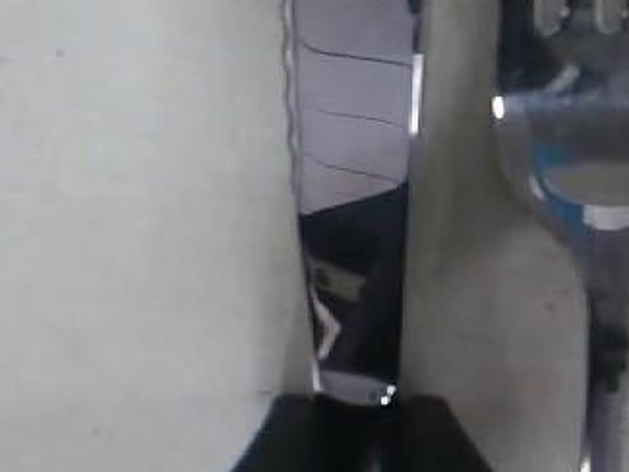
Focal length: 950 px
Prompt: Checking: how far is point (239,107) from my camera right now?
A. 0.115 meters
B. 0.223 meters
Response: A

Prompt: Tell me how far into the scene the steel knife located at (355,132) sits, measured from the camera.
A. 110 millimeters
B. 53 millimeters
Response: A

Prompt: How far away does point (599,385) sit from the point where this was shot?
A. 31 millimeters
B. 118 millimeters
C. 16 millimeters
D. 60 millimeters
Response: B

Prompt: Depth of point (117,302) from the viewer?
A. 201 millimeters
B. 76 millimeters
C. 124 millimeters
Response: C

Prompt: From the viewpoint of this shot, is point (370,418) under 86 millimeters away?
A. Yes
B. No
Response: B

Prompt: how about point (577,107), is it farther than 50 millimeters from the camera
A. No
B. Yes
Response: B

